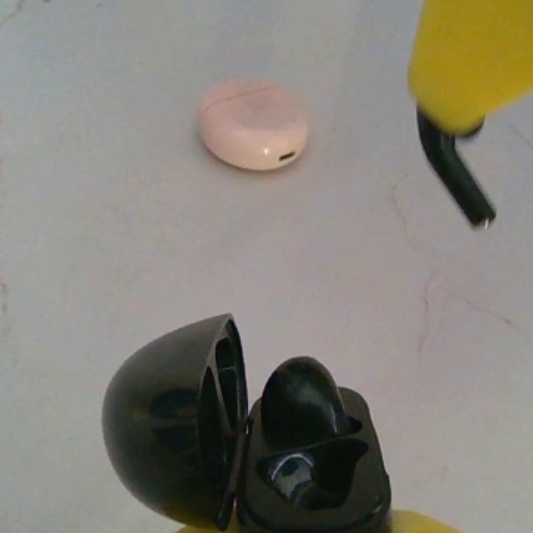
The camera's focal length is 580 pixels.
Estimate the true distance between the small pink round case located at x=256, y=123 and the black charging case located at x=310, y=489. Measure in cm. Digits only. 20.2
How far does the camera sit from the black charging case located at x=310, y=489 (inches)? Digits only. 3.1
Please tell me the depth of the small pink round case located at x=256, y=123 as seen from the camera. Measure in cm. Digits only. 24.7
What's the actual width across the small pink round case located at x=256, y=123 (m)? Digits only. 0.048
